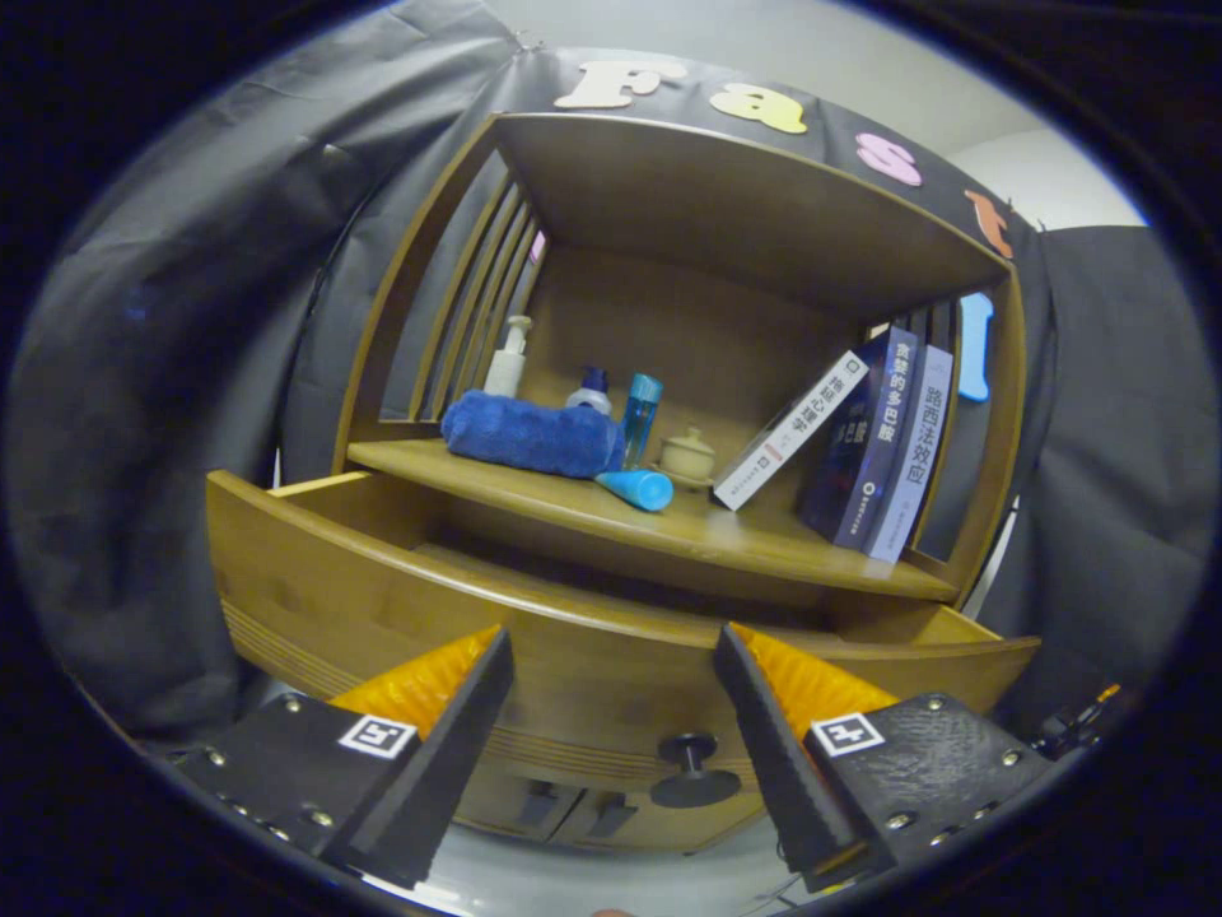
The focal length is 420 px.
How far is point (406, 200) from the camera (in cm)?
49.9
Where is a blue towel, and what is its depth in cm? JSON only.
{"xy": [503, 431], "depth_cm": 34.5}
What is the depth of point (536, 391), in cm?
59.3
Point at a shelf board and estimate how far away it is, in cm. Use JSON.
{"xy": [808, 562], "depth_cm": 29.0}
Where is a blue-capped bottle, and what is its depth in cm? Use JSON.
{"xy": [644, 386], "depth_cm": 50.4}
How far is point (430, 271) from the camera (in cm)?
57.0
